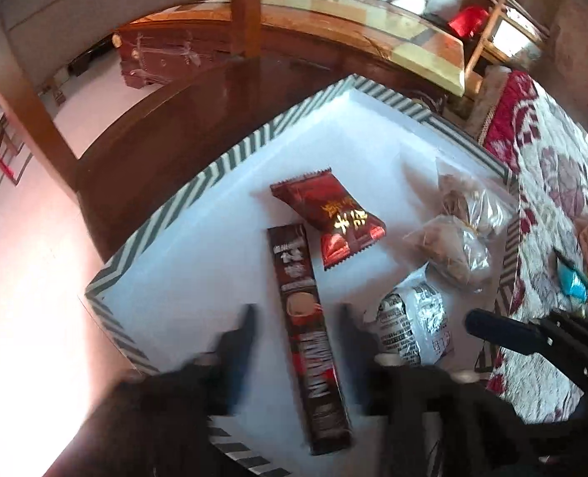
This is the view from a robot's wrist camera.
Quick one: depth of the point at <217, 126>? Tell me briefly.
The distance from the camera to the point at <217, 126> is 0.235 m.
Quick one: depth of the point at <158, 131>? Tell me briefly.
The distance from the camera to the point at <158, 131> is 0.229 m.
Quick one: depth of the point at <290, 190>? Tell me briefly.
The distance from the camera to the point at <290, 190> is 0.172 m.
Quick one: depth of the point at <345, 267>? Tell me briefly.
The distance from the camera to the point at <345, 267> is 0.167 m.
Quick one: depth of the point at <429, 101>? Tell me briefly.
The distance from the camera to the point at <429, 101> is 0.439 m.
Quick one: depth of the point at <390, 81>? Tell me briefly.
The distance from the camera to the point at <390, 81> is 0.458 m.
